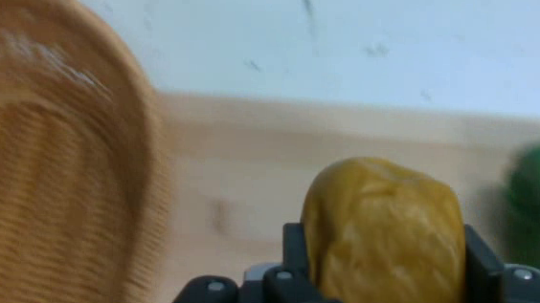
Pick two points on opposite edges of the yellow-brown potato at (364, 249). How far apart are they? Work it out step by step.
Actual size ≈ 4.2 cm
Edge pixels: (307, 249), (464, 249)
Size in pixels = 464 − 307 = 157 px
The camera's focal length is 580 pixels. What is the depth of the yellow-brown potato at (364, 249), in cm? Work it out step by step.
Depth = focal length × actual size / size in pixels = 580 × 4.2 / 157 = 15.5 cm
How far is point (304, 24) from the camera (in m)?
0.413
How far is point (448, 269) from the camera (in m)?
0.151
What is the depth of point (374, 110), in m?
0.381
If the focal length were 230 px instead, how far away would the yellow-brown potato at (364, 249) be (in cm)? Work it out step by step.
Depth = focal length × actual size / size in pixels = 230 × 4.2 / 157 = 6.2 cm
